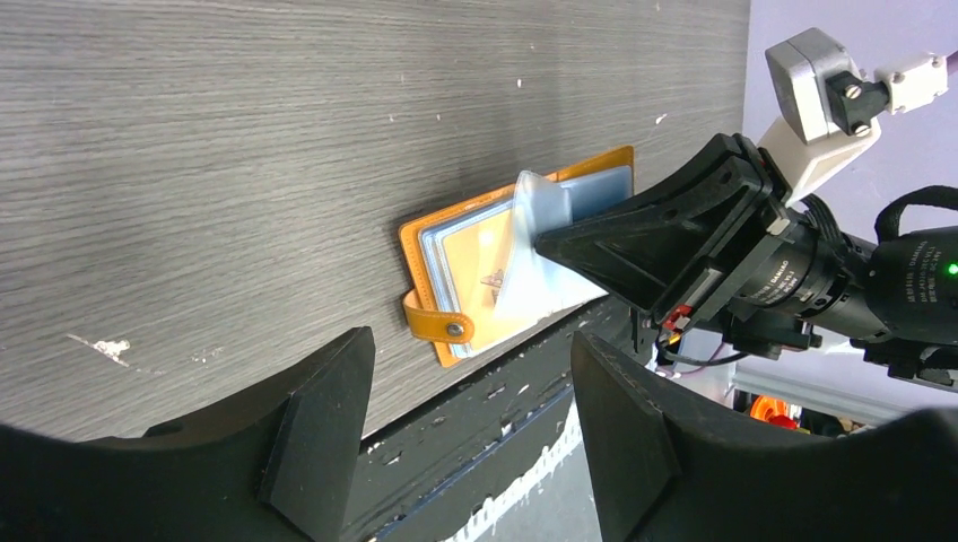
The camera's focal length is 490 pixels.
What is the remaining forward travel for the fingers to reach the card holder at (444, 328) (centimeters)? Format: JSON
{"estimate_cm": 7.2}
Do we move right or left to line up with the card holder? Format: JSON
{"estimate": "left"}
